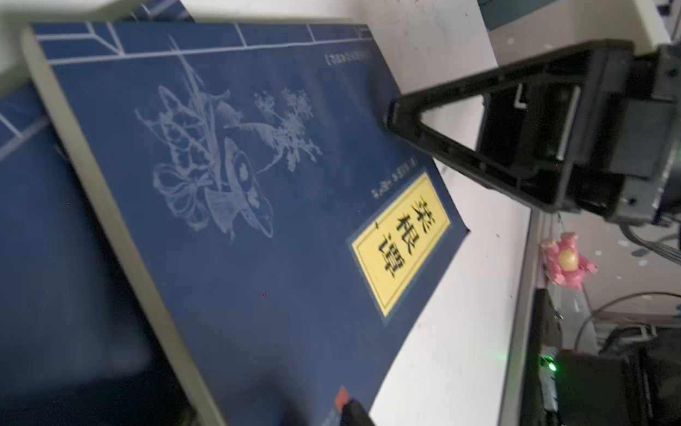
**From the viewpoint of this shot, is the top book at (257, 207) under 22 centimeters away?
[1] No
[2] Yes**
[2]

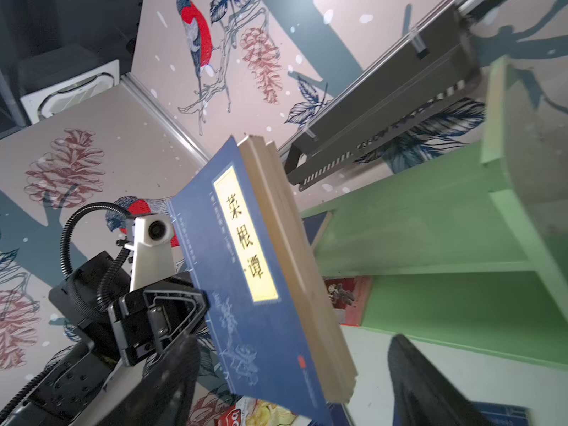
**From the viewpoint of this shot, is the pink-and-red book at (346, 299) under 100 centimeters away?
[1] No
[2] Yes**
[2]

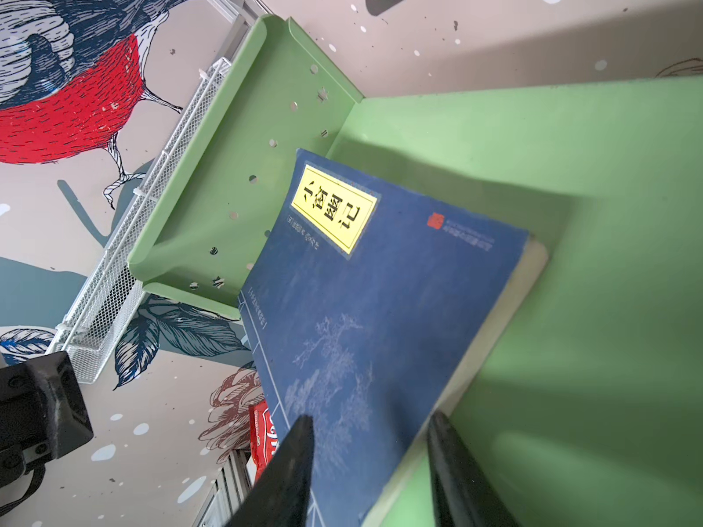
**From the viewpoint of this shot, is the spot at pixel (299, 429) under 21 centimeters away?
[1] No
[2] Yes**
[2]

